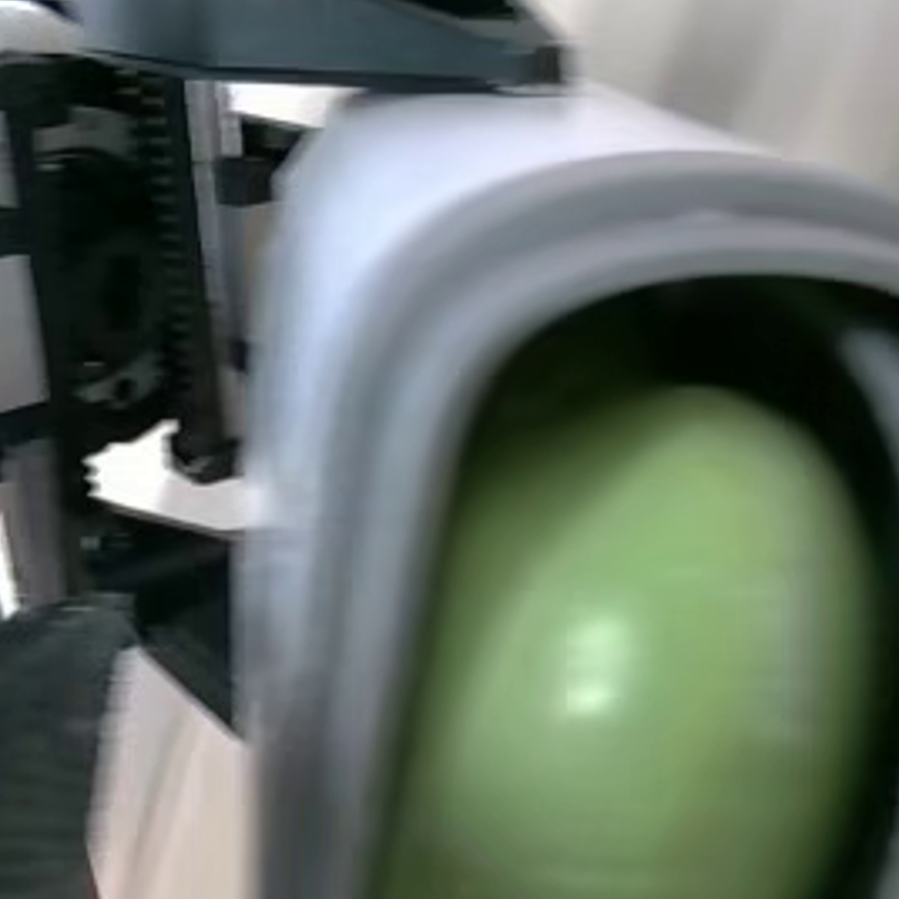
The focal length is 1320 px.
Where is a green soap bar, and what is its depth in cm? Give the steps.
Position in the image: (645, 679)
Edge pixels: (413, 716), (854, 803)
Span in the image = sqrt((854 - 413)^2 + (803 - 716)^2) = 449 px
Physical span ≈ 2.3 cm
Distance = focal length * physical span / span in the image = 1320 * 2.3 / 449 = 6.8 cm
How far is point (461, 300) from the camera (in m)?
0.066
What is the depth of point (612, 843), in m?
0.064
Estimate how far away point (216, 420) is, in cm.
18.3
